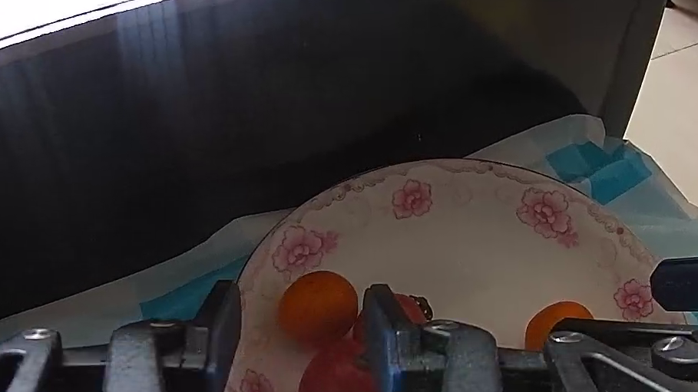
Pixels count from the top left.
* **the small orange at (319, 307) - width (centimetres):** 3
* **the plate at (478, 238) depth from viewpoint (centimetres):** 25
